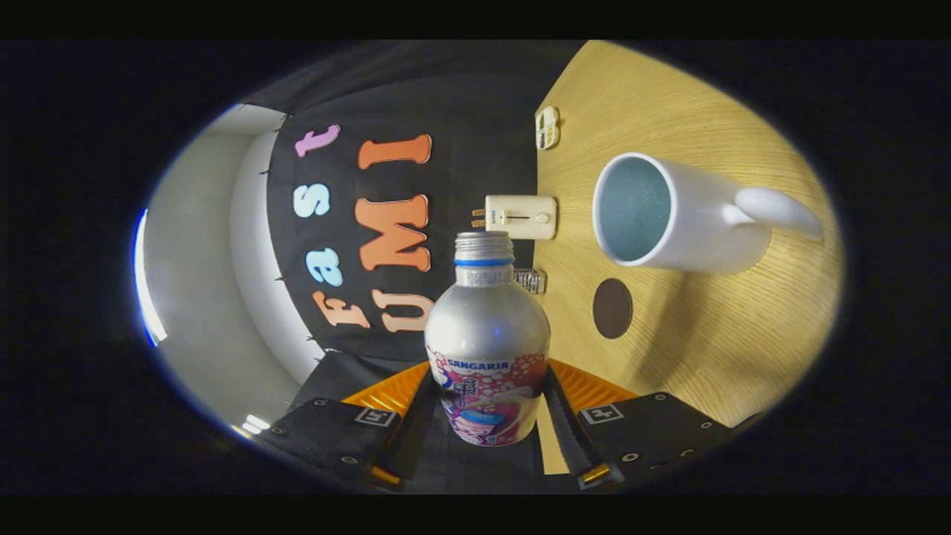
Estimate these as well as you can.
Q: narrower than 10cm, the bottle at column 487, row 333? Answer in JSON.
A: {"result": true}
